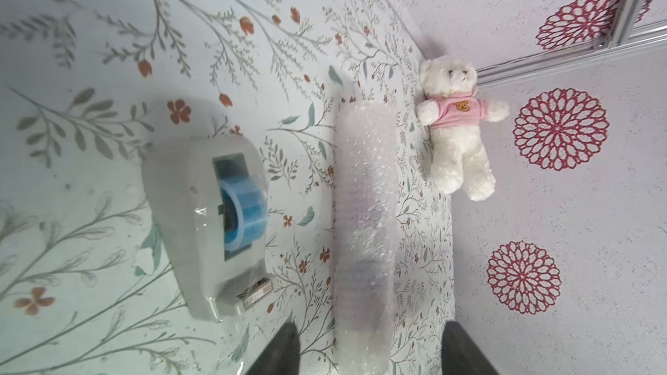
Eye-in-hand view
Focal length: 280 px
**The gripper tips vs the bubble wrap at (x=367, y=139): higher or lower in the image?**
Lower

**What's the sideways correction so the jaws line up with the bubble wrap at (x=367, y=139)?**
Left: 0.3in

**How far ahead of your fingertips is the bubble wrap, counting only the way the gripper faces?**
9.4in

